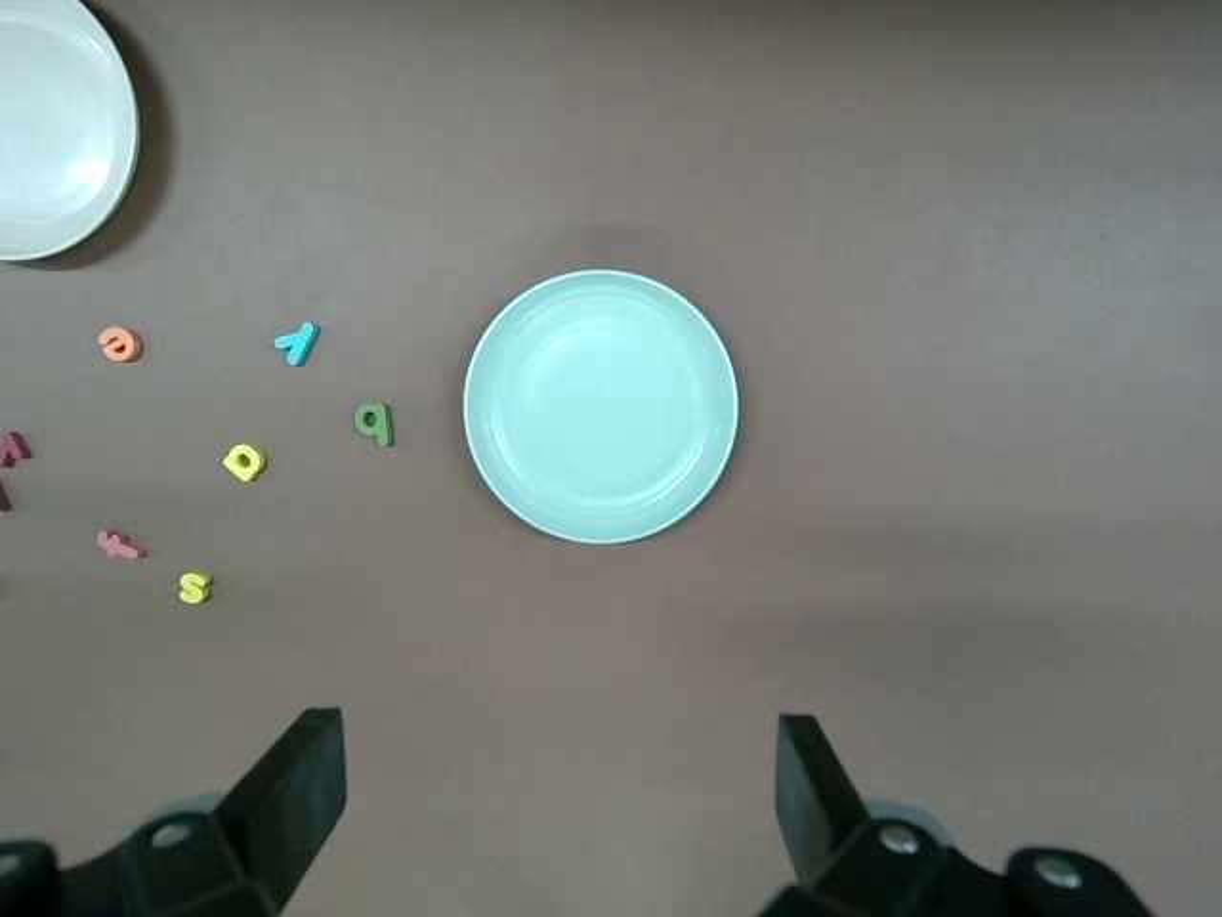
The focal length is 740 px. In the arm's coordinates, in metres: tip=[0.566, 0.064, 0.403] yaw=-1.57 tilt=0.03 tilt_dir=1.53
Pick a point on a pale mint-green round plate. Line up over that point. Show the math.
Pale mint-green round plate: pixel (600, 400)
Where the gripper would land: (612, 479)
Error right in the image ≈ -0.008 m
Error up in the image ≈ 0.060 m
Image right, in the arm's axes = (cos(yaw), sin(yaw)) = (cos(-1.57), sin(-1.57)) = (0.001, -1.000)
Image up, in the arm's axes = (-sin(yaw), cos(yaw)) = (1.000, 0.001)
Move = error right × image right + error up × image up = -0.008 × (0.001, -1.000) + 0.060 × (1.000, 0.001) = (0.060, 0.008) m
New position = tip + move = (0.566, 0.064) + (0.060, 0.008) = (0.626, 0.072) m
Length of the move = √(0.060² + 0.008²) = 0.061 m
Lined up before the move (within 0.02 m)? 0.061 ≥ 0.02, so no
